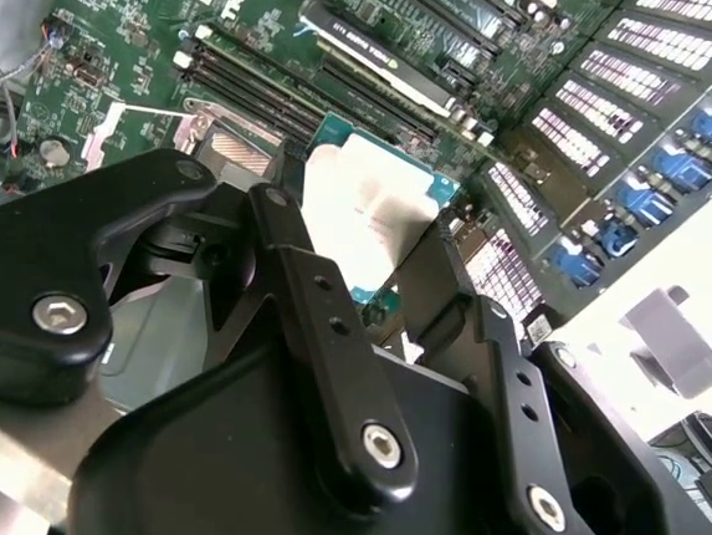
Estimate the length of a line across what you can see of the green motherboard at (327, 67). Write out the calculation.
Actual size ≈ 33.0 cm
Opposite edges: (39, 67), (563, 67)
Size in the image = 563 - 39 = 524 px
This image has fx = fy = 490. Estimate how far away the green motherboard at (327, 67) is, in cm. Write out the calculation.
Distance = focal length * actual size / size in the image = 490 * 33.0 / 524 = 30.9 cm
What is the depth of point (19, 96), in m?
0.33
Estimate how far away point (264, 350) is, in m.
0.08
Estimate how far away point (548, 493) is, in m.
0.07
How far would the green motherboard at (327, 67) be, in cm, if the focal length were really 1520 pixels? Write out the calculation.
Distance = focal length * actual size / size in the image = 1520 * 33.0 / 524 = 95.7 cm
